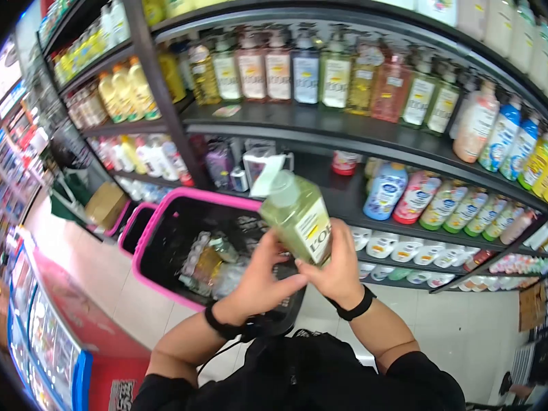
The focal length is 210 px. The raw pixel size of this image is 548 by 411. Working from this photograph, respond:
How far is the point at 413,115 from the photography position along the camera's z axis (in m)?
0.420

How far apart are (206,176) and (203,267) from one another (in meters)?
0.381

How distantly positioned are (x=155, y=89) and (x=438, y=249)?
127.0 cm

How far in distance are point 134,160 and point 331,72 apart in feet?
3.024

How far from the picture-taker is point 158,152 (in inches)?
29.37

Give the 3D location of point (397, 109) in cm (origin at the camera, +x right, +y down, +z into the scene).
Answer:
(32.0, -25.2, 44.2)

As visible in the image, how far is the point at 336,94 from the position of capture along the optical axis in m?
0.461

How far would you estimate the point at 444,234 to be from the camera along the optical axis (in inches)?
24.53

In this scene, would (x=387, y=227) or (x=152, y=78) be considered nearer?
(x=152, y=78)

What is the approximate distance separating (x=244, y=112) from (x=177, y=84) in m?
0.276

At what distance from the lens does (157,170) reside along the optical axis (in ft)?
2.706

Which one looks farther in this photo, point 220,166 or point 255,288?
point 220,166

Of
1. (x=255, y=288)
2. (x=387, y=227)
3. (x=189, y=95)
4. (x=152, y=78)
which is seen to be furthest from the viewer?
(x=387, y=227)

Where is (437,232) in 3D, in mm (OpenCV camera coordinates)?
(632, 111, 635)

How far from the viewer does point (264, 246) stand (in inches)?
12.30

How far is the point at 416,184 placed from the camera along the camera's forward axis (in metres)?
0.519

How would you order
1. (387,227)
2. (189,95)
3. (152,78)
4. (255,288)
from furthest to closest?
(387,227)
(189,95)
(152,78)
(255,288)

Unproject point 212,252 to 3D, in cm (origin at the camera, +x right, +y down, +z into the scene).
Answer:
(-27.8, 21.1, 90.4)

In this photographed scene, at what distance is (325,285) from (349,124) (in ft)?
1.397

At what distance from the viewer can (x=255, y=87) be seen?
0.507 meters

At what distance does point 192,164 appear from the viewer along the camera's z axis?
71.4 cm

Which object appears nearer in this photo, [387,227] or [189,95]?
[189,95]

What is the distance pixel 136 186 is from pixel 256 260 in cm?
117.2
